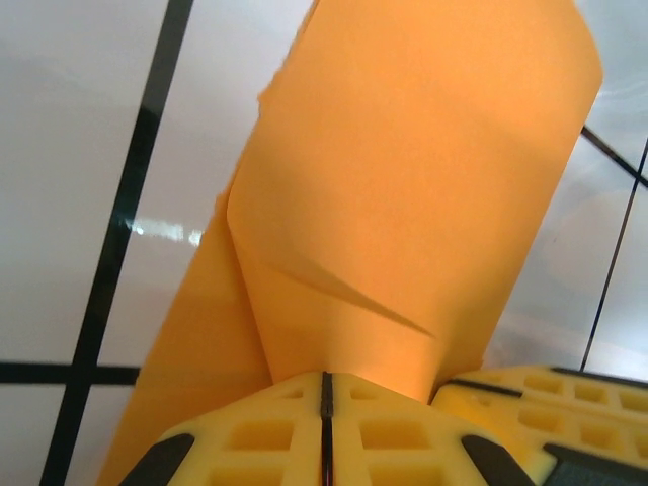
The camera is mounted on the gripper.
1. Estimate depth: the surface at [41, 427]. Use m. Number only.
0.070
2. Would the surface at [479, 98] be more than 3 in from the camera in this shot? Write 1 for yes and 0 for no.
1
